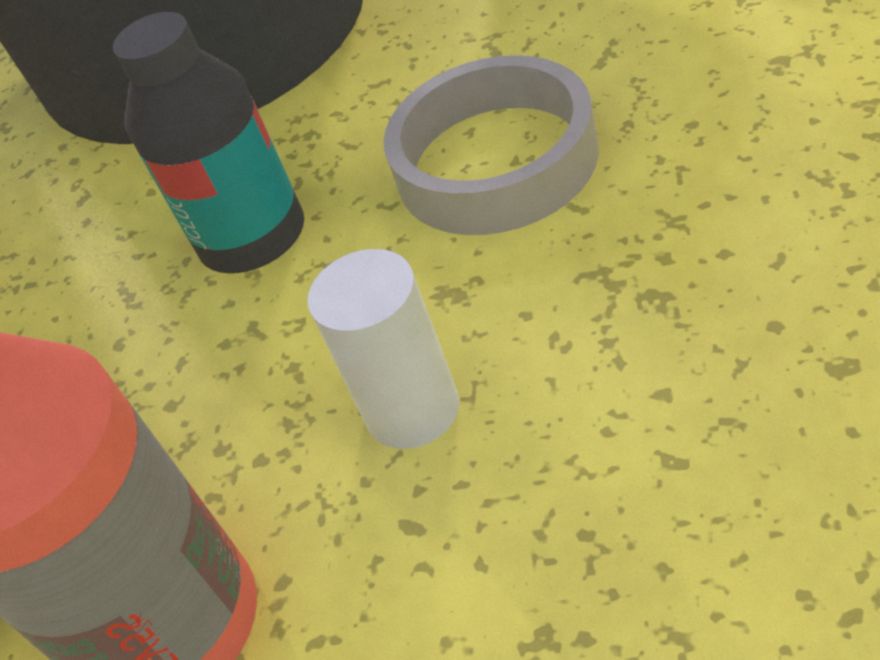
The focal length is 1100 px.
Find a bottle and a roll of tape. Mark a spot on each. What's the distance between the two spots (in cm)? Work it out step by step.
Bottle: pixel (206, 147), depth ≈ 43.6 cm
Roll of tape: pixel (509, 191), depth ≈ 44.6 cm
Gap in the image plane ≈ 12.1 cm
Depth gap = 44.6 - 43.6 = 1.0 cm
Distance = √(gap in the image plane² + depth gap²) = √(12.1² + 1.0²) = 12.1 cm
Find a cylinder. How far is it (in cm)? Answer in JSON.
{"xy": [385, 347], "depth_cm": 35.9}
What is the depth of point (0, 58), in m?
0.668
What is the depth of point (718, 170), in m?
0.455
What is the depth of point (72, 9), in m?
0.508
